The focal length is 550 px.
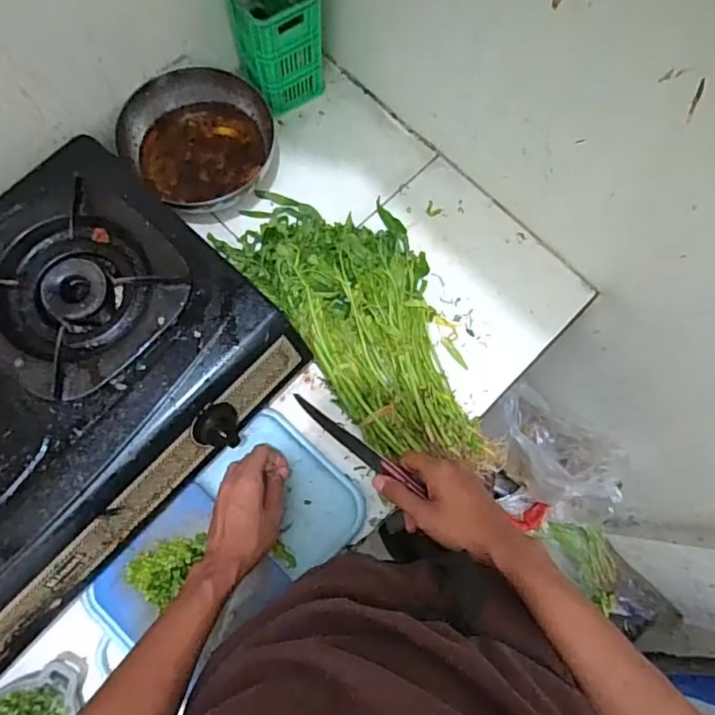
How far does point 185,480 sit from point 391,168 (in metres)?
0.513

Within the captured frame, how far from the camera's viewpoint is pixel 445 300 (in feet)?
2.464

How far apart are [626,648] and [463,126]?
2.030 ft

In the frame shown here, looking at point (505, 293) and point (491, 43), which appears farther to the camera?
point (505, 293)

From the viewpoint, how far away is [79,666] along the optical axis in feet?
2.026

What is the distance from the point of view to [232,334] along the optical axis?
0.607 meters

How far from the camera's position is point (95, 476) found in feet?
1.854

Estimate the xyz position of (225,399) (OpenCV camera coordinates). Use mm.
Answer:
(-148, 46, 614)

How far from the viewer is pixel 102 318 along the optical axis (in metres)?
0.621

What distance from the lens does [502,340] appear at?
742 millimetres

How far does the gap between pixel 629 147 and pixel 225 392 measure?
49.6 centimetres

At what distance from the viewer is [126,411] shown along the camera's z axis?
57.9 cm

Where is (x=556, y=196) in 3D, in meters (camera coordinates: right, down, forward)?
(0.254, -0.206, 0.703)

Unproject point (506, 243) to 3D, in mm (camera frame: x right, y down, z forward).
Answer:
(211, -161, 776)

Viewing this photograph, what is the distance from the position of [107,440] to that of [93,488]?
0.162 ft

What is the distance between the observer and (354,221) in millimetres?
773

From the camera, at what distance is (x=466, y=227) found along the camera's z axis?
0.784 metres

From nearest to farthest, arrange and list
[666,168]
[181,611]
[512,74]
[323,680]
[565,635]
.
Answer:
[323,680] → [565,635] → [181,611] → [666,168] → [512,74]

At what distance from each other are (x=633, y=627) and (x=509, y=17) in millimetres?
1479

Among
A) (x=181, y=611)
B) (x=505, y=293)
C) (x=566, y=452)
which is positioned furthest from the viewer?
(x=566, y=452)

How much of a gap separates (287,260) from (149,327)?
18.7cm

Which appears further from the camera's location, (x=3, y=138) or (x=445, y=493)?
(x=3, y=138)
